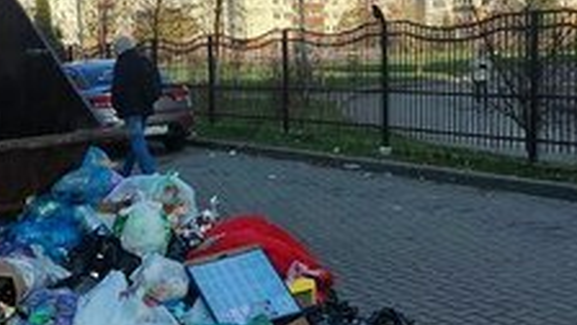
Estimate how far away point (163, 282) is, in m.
5.641
